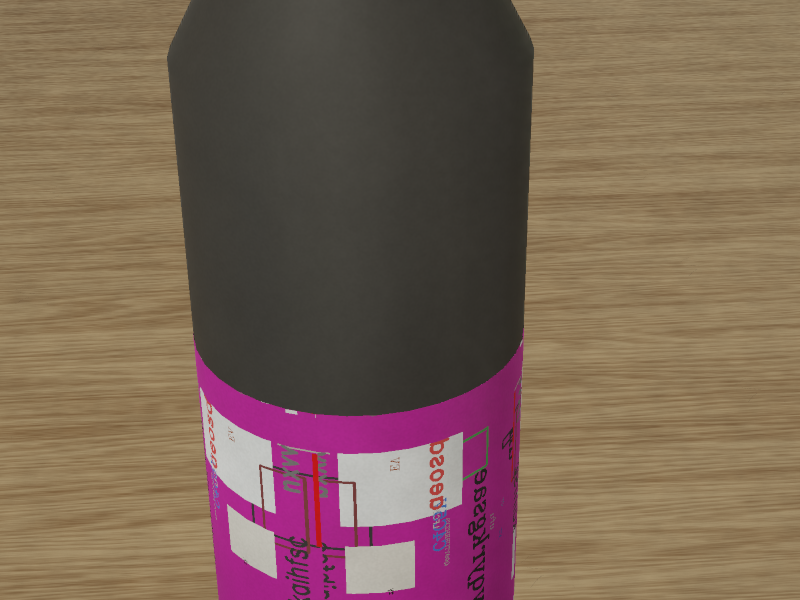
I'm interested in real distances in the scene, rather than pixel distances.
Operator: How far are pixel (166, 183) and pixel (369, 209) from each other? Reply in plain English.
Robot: distance from pixel (166, 183) to pixel (369, 209) is roughly 2470 millimetres
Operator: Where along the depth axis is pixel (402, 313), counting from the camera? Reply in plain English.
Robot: From the lens, pixel (402, 313) is about 348 millimetres away.
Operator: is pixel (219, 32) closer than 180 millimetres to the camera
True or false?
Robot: False.
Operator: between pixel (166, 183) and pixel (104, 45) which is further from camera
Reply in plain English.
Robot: Comparing how far pixel (166, 183) and pixel (104, 45) are from the camera, the farther is pixel (104, 45).
